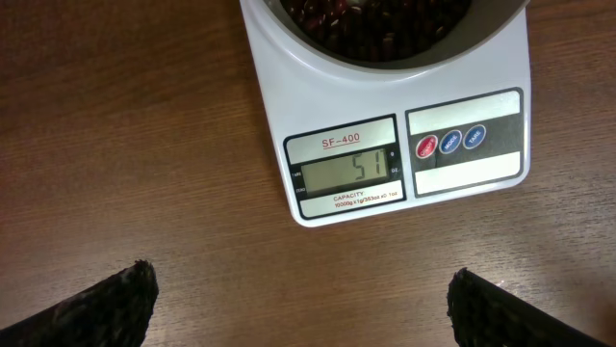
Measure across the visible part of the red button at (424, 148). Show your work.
Actual size ≈ 1.6 cm
Edges: (417, 156), (436, 137)
Apparent size = √((436 − 417)² + (156 − 137)²) = 27 px
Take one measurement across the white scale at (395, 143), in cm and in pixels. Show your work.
Actual size ≈ 15.5 cm
Edges: (267, 113), (529, 113)
Apparent size = 529 − 267 = 262 px
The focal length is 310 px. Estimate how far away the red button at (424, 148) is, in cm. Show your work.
Distance = focal length × actual size / apparent size = 310 × 1.6 / 27 = 18.4 cm
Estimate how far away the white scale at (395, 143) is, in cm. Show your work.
Distance = focal length × actual size / apparent size = 310 × 15.5 / 262 = 18.3 cm
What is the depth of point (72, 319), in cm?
6.2
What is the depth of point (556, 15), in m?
0.191
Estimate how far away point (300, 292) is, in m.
0.229
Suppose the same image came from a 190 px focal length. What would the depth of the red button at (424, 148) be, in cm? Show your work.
Distance = focal length × actual size / apparent size = 190 × 1.6 / 27 = 11.3 cm
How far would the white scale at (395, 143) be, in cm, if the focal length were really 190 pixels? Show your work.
Distance = focal length × actual size / apparent size = 190 × 15.5 / 262 = 11.2 cm
